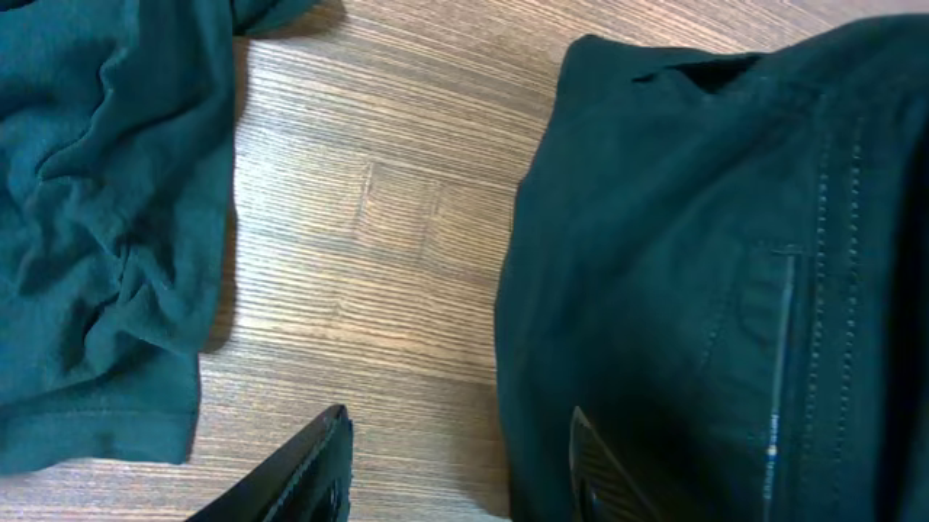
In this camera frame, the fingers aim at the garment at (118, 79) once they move up.
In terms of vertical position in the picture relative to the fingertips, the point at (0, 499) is further down.
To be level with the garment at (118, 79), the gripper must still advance 11 centimetres.
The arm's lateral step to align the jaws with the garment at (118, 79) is 12 centimetres left.
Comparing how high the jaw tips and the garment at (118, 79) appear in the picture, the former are lower.
